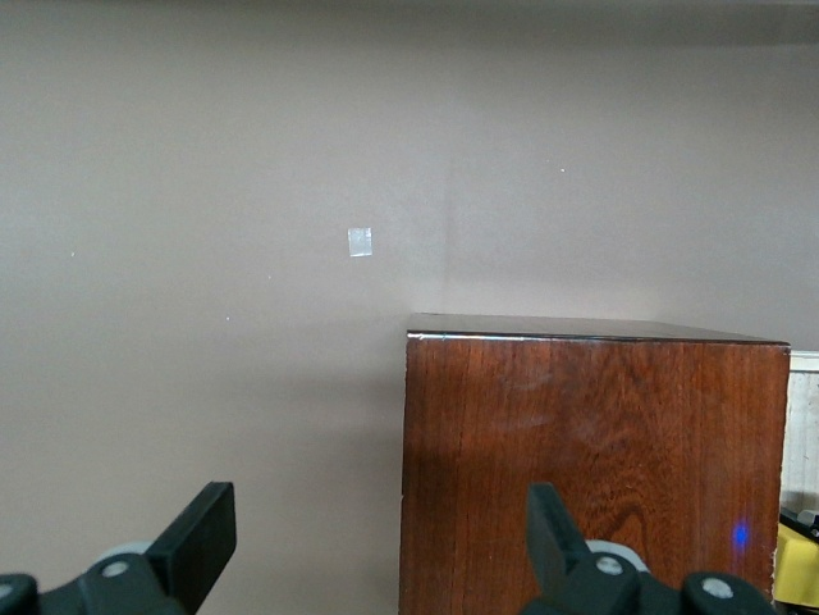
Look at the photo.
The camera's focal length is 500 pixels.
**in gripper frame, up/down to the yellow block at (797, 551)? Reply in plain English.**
A correction of 13.8 centimetres down.

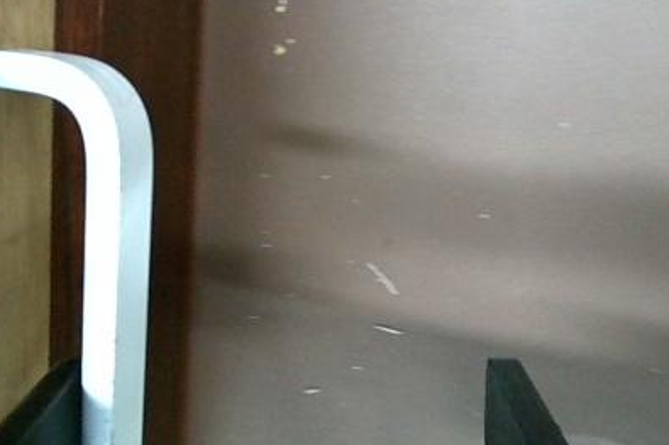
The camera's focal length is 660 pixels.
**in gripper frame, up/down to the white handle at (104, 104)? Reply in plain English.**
A correction of 7.1 centimetres up.

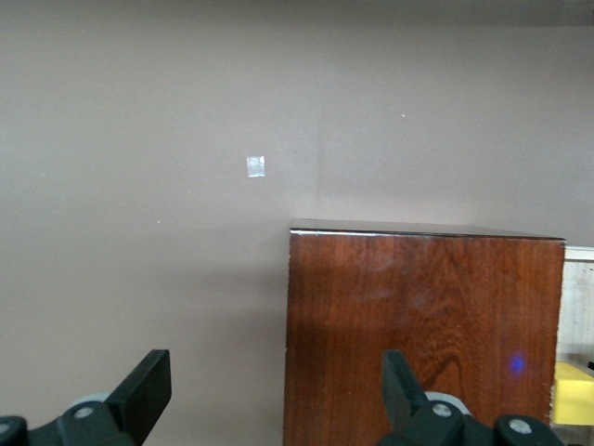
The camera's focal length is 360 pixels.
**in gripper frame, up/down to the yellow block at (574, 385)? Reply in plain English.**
A correction of 12.6 centimetres down.

